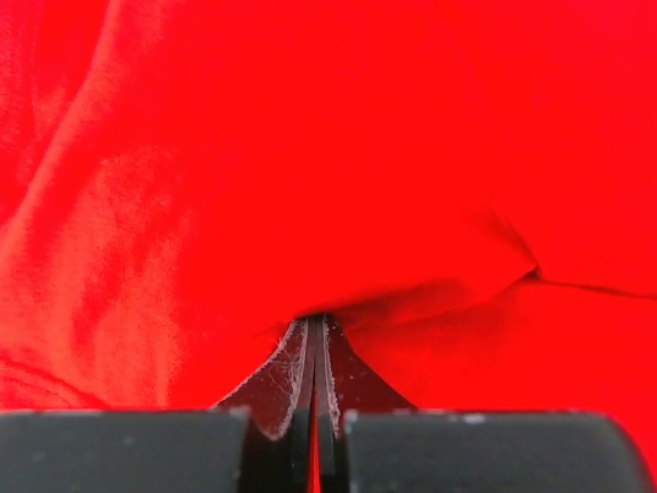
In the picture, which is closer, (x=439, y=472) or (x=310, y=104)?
(x=439, y=472)

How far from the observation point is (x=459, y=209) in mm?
129

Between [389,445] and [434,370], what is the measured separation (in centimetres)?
11.1

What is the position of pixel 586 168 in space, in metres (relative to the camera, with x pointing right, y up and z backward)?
(0.065, 0.019, -0.120)

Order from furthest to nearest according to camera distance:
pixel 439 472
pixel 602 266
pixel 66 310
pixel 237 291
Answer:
pixel 66 310 > pixel 237 291 > pixel 602 266 > pixel 439 472

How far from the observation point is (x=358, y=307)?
141 millimetres

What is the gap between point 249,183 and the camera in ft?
0.467

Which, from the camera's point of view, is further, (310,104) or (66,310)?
(66,310)

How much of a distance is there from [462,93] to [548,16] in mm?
26

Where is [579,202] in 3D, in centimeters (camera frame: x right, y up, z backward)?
(6.3, 1.1, -12.1)

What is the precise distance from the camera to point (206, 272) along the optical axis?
0.490 ft

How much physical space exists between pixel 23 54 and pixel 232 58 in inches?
3.33

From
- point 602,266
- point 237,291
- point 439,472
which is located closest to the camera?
point 439,472

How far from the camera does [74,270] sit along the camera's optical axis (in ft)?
0.551

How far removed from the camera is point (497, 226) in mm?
129

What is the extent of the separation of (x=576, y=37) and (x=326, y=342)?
9.6cm

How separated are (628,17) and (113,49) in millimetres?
142

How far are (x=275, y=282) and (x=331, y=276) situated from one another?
18 mm

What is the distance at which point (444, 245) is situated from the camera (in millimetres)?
130

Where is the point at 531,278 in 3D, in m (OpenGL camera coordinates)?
(0.056, -0.009, -0.133)

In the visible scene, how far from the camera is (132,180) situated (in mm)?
155

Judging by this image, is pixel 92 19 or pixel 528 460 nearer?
pixel 528 460

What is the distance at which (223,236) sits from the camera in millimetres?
147
